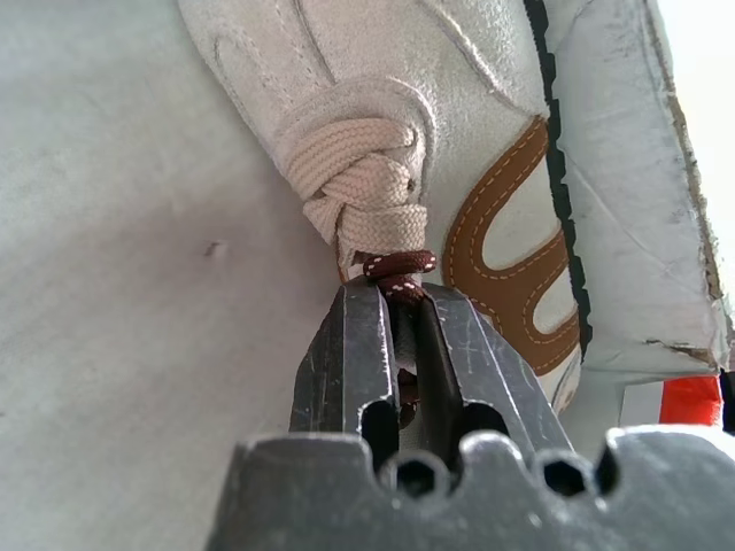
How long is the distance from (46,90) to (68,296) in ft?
0.143

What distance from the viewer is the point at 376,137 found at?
0.089 m

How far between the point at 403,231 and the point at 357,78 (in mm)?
31

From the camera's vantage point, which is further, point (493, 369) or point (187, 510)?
point (187, 510)

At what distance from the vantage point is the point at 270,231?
0.120 meters

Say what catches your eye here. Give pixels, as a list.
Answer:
- box (632, 195)

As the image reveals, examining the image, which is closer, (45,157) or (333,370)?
(333,370)

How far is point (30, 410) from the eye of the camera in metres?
0.090

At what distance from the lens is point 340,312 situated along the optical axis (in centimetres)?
7.8

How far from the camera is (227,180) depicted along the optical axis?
0.114m

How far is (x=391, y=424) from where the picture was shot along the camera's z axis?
0.206 feet

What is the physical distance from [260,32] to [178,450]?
95 millimetres

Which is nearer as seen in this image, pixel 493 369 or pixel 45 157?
pixel 493 369

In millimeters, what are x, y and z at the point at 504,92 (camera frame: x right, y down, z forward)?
(31, -40, 98)

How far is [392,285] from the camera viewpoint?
0.086 meters

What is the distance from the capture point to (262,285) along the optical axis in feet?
0.389

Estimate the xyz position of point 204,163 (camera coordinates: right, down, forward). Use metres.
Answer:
(-0.039, -0.028, 0.112)
